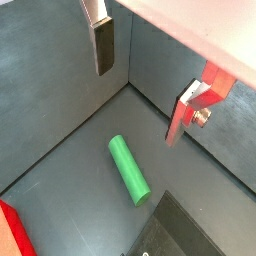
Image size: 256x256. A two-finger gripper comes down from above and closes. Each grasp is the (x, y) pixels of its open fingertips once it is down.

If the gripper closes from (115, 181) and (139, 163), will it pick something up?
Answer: Yes

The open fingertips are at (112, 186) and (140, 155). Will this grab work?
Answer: Yes

